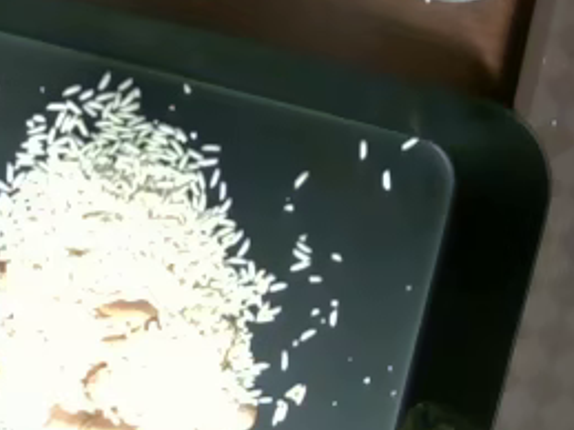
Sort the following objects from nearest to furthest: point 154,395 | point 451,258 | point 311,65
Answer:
1. point 311,65
2. point 154,395
3. point 451,258

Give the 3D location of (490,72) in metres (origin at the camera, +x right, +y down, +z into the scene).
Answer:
(0.070, -0.051, 0.270)

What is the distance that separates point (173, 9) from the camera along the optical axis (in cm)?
24.0

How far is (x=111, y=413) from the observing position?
238mm

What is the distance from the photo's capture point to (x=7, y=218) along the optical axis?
227 mm

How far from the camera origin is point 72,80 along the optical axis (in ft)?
0.76

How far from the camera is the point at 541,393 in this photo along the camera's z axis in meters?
0.28

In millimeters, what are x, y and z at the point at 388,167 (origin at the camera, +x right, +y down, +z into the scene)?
(34, -17, 260)

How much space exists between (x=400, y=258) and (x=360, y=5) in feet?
0.29

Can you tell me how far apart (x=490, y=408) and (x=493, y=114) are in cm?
9.0

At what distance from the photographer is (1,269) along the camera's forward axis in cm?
22.7

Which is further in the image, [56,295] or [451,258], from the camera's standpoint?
[451,258]

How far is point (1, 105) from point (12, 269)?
55 mm

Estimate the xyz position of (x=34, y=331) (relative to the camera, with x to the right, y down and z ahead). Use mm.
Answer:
(-84, 39, 230)

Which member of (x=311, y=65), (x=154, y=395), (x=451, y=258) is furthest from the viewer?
(x=451, y=258)

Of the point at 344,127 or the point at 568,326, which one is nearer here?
the point at 344,127

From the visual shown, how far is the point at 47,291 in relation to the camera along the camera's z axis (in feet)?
0.76

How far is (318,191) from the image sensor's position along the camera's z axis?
254 mm

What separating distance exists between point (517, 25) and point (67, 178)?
167 millimetres

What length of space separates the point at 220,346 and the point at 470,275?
0.09 metres

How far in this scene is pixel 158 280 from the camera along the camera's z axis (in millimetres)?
240

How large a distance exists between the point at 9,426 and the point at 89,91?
11.5 cm

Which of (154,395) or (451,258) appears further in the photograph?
(451,258)
